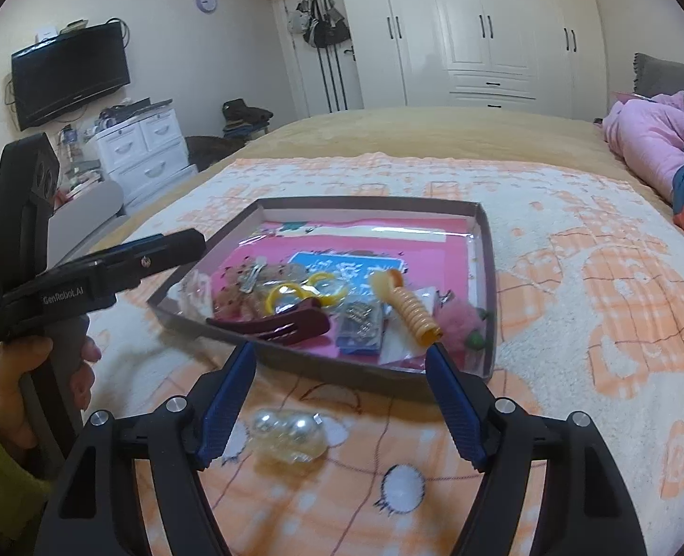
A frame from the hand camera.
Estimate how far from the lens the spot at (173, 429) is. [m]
0.06 m.
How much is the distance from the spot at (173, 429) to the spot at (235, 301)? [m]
0.20 m.
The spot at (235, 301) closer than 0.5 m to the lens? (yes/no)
Yes.
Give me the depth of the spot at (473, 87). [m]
1.89 m.
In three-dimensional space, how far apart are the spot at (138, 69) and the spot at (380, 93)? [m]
2.01 m.
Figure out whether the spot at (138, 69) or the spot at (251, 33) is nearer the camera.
The spot at (138, 69).
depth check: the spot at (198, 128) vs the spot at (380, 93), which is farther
The spot at (380, 93).
